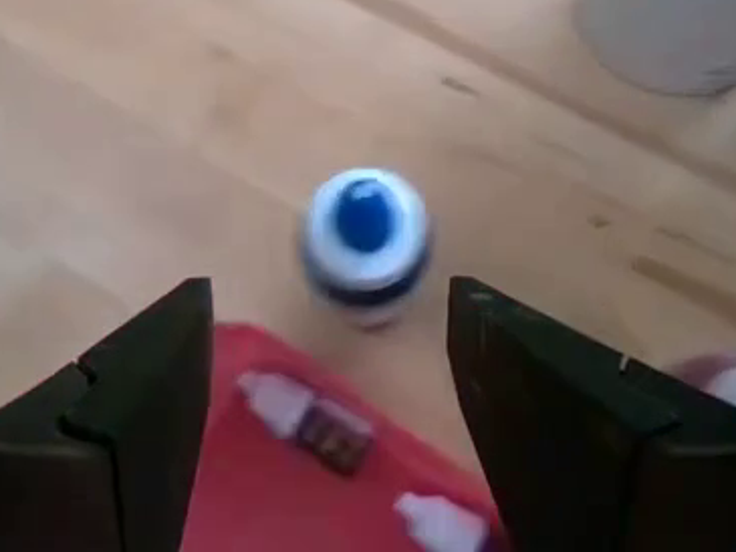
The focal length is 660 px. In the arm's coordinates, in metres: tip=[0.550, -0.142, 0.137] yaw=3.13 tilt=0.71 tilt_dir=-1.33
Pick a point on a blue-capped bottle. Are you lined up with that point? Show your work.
Blue-capped bottle: at (365, 242)
Spot straight below the gripper: (384, 359)
Error right in the image ≈ 0.002 m
Error up in the image ≈ 0.019 m
Image right, in the arm's axes = (cos(yaw), sin(yaw)) = (cos(3.13), sin(3.13)) = (-1.000, 0.012)
Image up, in the arm's axes = (-sin(yaw), cos(yaw)) = (-0.012, -1.000)
Move = error right * image right + error up * image up = 0.002 * (-1.000, 0.012) + 0.019 * (-0.012, -1.000) = (-0.002, -0.019) m
Goal = tip + move = (0.550, -0.142) + (-0.002, -0.019) = (0.548, -0.161) m
Length of the move = sqrt((-0.002)^2 + (-0.019)^2) = 0.019 m
Lined up (within 0.02 m)? 0.019 < 0.02, so yes
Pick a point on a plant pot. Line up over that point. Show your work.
Plant pot: at (688, 17)
Spot straight below the gripper: (384, 359)
Error right in the image ≈ 0.101 m
Error up in the image ≈ 0.100 m
Image right, in the arm's axes = (cos(yaw), sin(yaw)) = (cos(3.13), sin(3.13)) = (-1.000, 0.012)
Image up, in the arm's axes = (-sin(yaw), cos(yaw)) = (-0.012, -1.000)
Move = error right * image right + error up * image up = 0.101 * (-1.000, 0.012) + 0.100 * (-0.012, -1.000) = (-0.102, -0.099) m
Goal = tip + move = (0.550, -0.142) + (-0.102, -0.099) = (0.448, -0.241) m
Length of the move = sqrt((-0.102)^2 + (-0.099)^2) = 0.142 m
Lined up before moving (within 0.02 m)? 0.142 >= 0.02, so no
